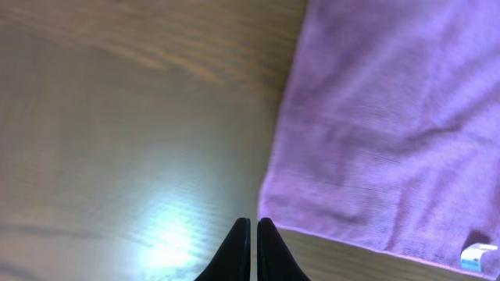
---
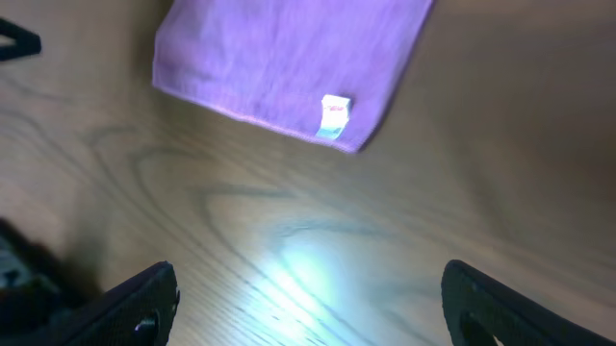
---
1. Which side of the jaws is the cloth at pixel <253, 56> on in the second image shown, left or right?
left
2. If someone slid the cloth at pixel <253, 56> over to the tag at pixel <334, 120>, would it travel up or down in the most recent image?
down
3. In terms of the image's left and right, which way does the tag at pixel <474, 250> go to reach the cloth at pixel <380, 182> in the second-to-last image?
left
